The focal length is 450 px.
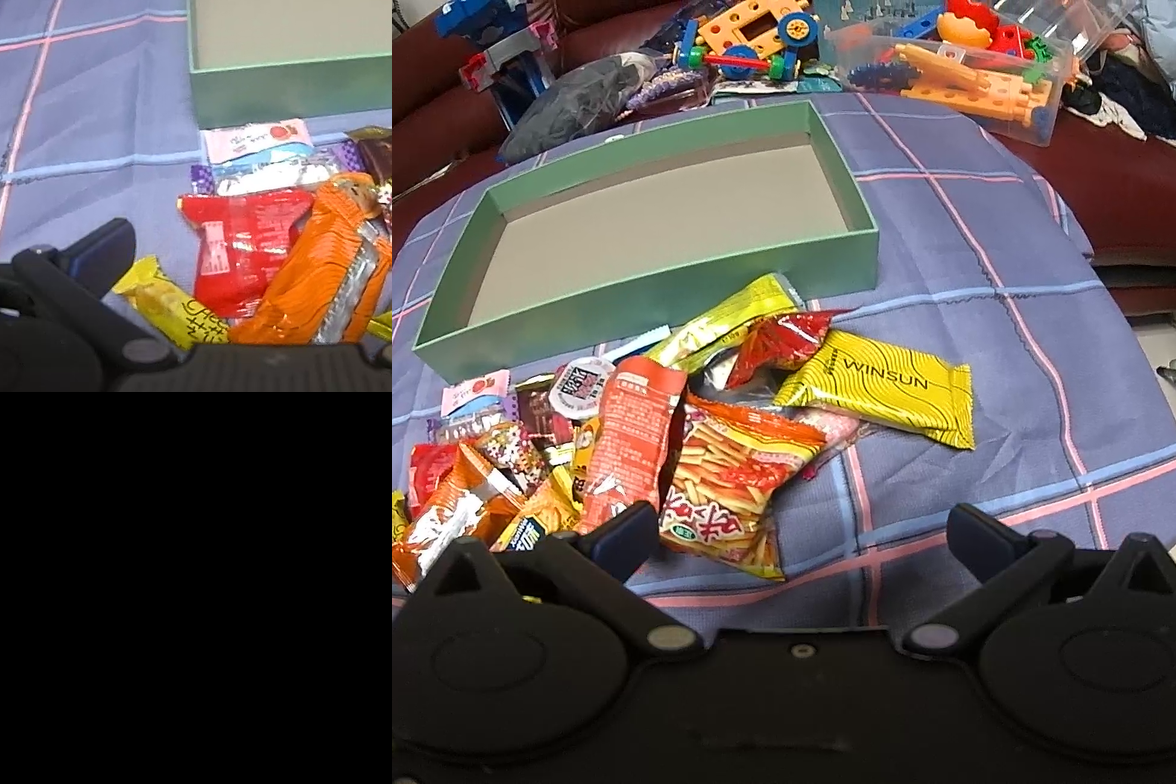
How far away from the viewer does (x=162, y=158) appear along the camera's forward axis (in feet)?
1.037

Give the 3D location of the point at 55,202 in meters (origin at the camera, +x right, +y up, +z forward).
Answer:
(-0.101, -0.007, 0.307)

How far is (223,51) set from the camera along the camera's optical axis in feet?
1.210

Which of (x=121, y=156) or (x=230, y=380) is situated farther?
(x=121, y=156)

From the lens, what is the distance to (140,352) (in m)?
0.068

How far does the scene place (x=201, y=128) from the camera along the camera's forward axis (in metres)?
0.325

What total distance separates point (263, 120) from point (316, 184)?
0.245 feet

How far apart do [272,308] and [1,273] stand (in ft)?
0.469

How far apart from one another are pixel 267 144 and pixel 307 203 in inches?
2.24

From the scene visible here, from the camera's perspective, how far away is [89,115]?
1.144 ft

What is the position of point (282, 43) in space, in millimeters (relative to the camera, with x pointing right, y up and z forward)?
(74, 133, 366)

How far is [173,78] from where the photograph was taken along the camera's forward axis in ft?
1.172

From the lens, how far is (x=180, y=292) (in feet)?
0.792

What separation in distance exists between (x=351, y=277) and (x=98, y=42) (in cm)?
31.5

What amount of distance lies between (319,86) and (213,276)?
5.94 inches

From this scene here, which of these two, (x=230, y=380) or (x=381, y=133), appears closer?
(x=230, y=380)

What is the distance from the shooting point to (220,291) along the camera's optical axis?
24.5cm

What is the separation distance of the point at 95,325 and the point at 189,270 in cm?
19.5

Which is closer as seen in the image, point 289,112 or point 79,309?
point 79,309

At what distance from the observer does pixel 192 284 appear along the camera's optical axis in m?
0.263

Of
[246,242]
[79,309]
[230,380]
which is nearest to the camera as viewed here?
[230,380]

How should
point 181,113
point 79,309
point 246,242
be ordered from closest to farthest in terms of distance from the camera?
point 79,309 → point 246,242 → point 181,113

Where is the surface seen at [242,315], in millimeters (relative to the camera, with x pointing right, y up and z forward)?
(24, -68, 244)
